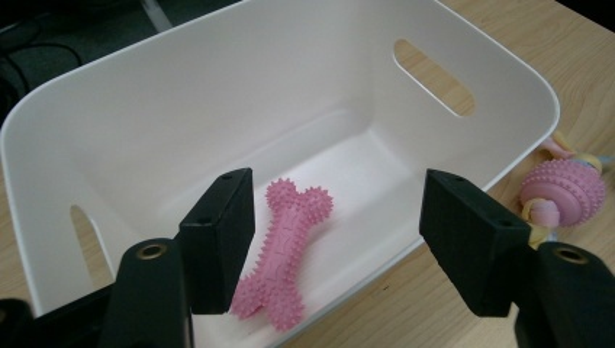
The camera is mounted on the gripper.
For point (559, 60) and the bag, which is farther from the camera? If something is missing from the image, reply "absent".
absent
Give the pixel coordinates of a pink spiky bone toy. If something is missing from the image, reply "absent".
(286, 245)
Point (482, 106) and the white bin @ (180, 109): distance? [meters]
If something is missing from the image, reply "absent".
About 0.211 m
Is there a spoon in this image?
No
